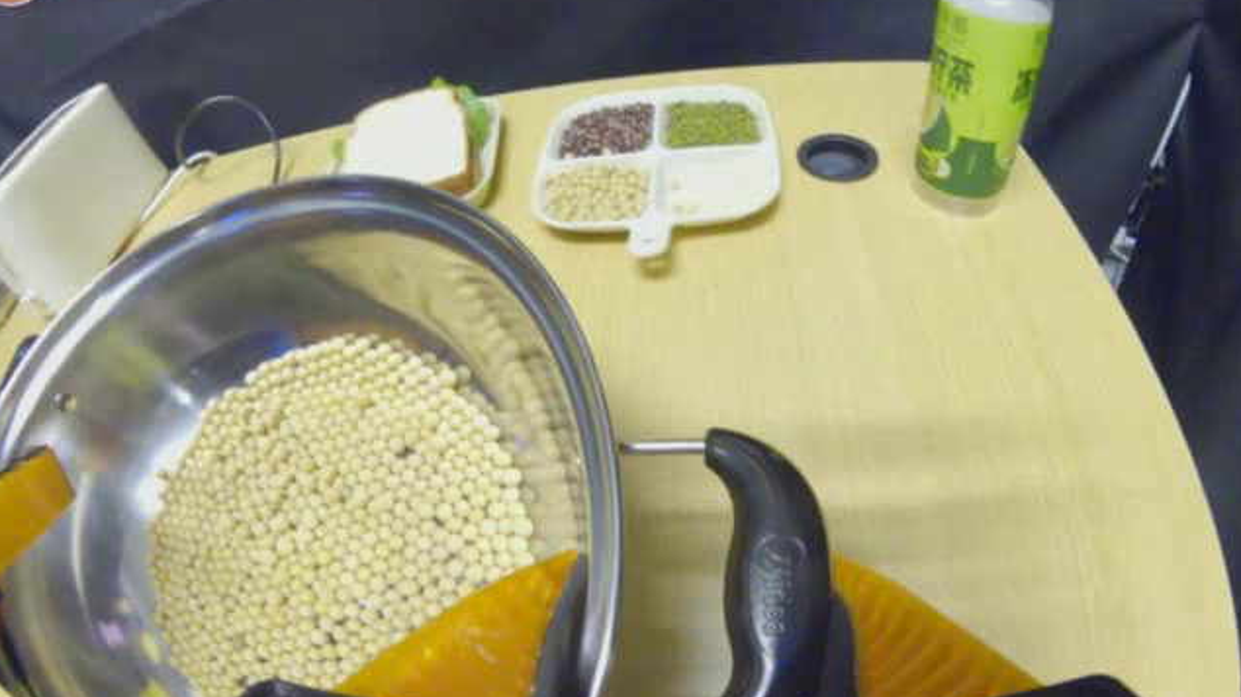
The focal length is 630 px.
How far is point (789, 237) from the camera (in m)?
0.374
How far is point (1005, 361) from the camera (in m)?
0.298
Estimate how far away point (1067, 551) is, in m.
0.226
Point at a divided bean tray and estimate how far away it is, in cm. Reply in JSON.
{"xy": [711, 185], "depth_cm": 39.5}
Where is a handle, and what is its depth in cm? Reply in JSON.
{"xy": [780, 531], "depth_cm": 11.1}
